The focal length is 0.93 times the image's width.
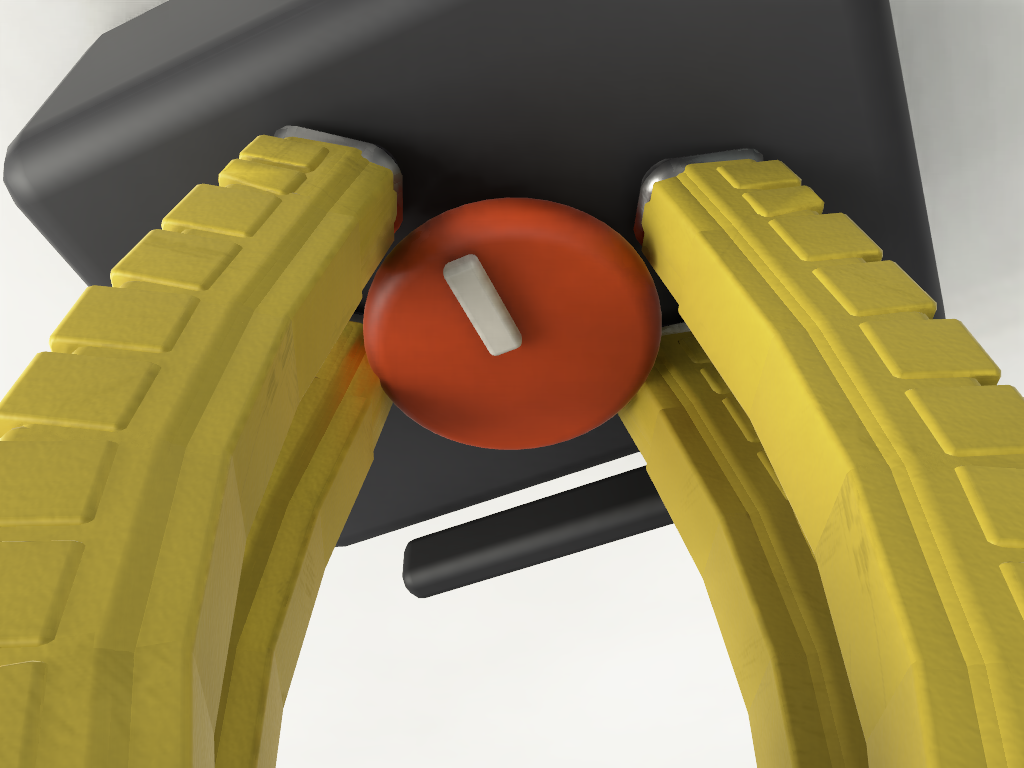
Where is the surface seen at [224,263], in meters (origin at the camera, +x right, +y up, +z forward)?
(-0.032, 0.013, 0.106)

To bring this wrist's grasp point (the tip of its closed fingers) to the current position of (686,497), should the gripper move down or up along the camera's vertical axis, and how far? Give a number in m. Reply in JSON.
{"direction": "down", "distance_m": 0.030}

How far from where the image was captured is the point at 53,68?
0.604 ft

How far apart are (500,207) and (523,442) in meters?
0.040

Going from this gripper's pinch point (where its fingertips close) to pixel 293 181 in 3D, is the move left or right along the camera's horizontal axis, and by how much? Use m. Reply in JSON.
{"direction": "left", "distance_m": 0.028}

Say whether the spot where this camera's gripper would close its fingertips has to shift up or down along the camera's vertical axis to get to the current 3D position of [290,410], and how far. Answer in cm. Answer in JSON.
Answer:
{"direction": "down", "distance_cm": 1.7}

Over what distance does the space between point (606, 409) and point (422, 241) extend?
40 mm

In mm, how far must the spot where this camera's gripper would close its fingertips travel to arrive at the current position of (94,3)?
100

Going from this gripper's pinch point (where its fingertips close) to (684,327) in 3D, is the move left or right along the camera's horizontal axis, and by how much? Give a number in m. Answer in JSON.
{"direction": "right", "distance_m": 0.027}

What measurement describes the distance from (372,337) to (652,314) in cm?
4.0

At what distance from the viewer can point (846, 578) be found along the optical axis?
0.289 ft

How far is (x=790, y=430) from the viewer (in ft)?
0.333

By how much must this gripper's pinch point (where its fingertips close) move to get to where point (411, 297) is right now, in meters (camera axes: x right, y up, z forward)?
(-0.014, -0.002, -0.014)

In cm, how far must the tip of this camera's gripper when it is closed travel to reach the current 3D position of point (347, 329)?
2.7

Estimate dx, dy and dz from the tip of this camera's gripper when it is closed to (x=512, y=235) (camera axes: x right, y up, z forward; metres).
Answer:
(0.000, 0.005, -0.020)

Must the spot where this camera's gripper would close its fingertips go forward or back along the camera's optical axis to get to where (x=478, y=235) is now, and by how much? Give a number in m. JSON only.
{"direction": "back", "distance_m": 0.020}

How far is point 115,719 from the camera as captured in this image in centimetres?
6.5

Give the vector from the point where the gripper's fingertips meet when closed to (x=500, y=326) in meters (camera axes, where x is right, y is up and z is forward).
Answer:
(-0.002, -0.006, -0.014)

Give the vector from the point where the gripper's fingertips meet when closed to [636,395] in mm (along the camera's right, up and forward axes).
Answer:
(19, -16, 2)

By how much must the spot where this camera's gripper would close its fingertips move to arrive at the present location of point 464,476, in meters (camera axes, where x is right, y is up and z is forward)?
(-0.009, -0.032, 0.035)
